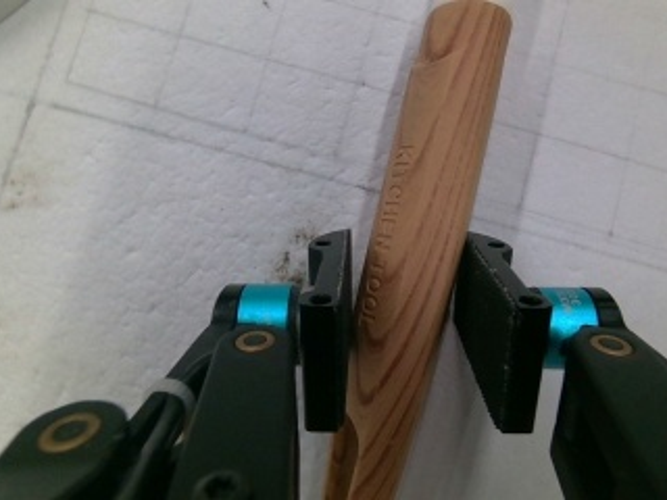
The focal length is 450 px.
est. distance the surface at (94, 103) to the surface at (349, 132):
65mm
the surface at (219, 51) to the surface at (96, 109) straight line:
35mm
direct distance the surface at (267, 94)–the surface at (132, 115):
35mm
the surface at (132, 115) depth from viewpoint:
119mm
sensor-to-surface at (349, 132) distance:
116mm
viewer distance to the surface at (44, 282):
116mm
